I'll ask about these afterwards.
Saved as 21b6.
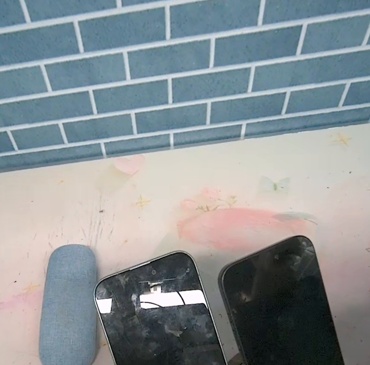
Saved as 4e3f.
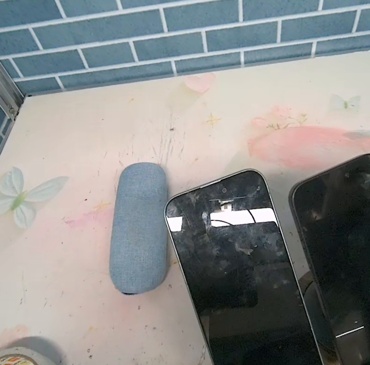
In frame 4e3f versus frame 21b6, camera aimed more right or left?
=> Left.
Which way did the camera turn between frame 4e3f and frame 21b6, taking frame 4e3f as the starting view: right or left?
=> Right.
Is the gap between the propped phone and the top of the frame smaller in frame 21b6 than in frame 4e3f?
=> No.
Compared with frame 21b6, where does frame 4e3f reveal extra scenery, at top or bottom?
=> Bottom.
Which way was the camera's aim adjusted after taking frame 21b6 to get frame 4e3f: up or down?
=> Down.
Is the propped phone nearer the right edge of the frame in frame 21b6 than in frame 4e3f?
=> No.
